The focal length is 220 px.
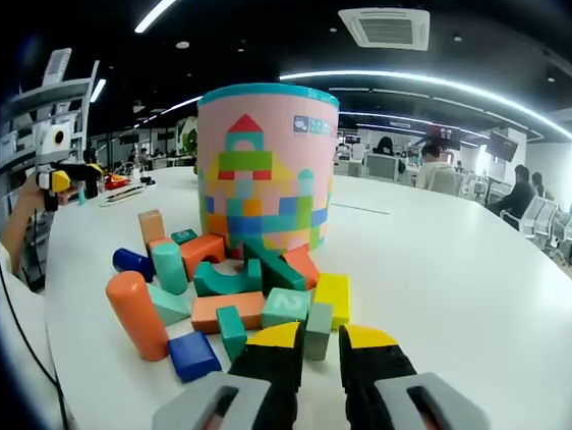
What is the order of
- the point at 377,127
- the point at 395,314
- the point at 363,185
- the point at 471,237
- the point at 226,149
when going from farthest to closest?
the point at 377,127, the point at 363,185, the point at 471,237, the point at 226,149, the point at 395,314

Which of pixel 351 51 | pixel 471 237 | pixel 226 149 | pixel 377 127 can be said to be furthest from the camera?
pixel 377 127

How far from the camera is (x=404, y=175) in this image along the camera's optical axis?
2.55 metres

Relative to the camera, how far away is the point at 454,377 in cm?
7.8

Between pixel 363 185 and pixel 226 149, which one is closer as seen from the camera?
pixel 226 149

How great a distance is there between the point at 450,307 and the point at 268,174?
0.767 feet

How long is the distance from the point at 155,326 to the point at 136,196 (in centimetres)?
70.2

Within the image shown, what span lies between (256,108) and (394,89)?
531.5cm

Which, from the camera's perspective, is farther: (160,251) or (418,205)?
(418,205)

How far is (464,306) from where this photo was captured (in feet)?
0.48

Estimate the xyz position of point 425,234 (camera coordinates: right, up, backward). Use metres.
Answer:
(0.259, -0.034, -0.336)

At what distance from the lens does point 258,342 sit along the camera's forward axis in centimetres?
8.3

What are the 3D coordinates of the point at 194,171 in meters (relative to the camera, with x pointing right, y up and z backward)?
(-0.374, 0.178, -0.806)

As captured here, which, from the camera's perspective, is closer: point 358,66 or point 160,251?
point 160,251

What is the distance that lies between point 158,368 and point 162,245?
4.52 inches

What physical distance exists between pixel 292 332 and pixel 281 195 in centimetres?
16.1

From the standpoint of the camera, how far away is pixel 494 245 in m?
0.28

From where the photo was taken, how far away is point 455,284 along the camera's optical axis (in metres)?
0.18

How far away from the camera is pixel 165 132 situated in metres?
5.69

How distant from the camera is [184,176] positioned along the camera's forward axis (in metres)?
1.02

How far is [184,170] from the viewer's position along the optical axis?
134.6 cm

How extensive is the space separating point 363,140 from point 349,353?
5970mm

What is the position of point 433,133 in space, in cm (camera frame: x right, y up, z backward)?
(217.9, 129.3, -252.6)
